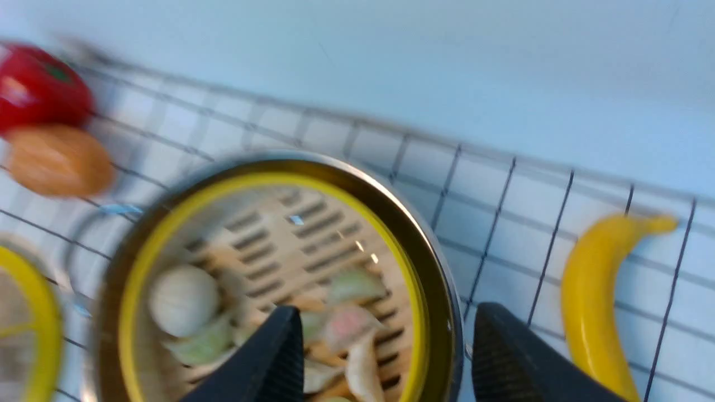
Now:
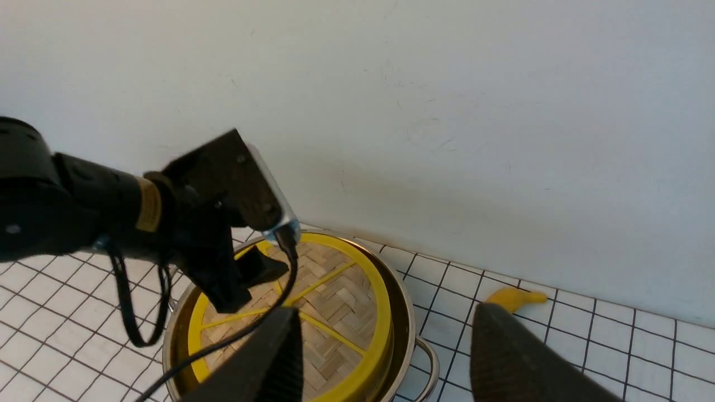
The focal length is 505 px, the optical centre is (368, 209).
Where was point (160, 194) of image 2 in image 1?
moved
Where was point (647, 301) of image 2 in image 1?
out of view
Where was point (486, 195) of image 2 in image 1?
[597, 78]
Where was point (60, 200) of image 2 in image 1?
moved
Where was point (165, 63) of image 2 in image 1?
out of view
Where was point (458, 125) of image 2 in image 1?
out of view
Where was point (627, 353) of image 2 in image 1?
out of view
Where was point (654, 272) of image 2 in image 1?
out of view
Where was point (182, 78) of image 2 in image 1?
out of view
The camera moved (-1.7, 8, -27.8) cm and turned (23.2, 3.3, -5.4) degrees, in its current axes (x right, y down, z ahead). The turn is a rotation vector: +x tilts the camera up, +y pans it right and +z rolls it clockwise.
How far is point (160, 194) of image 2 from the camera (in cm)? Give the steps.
Same point in image 1: it moved, so can't triangulate
Depth by eye: about 35.9 cm
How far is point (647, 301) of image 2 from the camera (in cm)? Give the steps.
Same point in image 1: out of view, so can't triangulate
Depth by eye: about 63.5 cm
